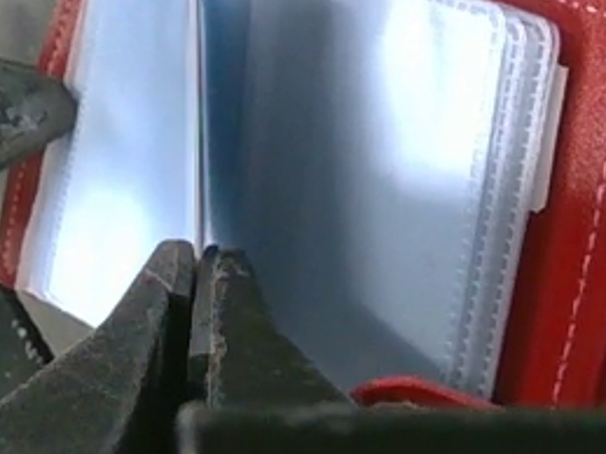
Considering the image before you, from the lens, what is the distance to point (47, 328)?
12.07 inches

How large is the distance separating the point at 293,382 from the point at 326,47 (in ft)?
0.259

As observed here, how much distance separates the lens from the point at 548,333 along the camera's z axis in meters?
0.130

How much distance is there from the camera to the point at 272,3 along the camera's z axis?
0.173m

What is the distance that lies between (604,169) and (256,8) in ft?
0.256

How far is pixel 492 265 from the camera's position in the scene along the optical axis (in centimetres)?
13.5

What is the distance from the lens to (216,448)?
0.034 m

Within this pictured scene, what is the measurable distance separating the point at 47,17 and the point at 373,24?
5.87 inches

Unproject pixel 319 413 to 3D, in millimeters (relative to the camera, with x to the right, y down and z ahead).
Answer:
(0, 6, 36)

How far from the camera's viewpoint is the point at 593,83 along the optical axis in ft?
0.399

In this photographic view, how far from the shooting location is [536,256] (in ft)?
0.428

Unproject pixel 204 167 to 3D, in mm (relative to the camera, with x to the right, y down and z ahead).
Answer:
(-19, -11, 190)

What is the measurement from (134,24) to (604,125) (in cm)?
11.7

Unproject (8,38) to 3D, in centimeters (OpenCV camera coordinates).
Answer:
(-9.0, -5.8, 30.2)

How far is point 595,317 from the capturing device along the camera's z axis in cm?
12.5

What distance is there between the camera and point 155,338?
0.105m
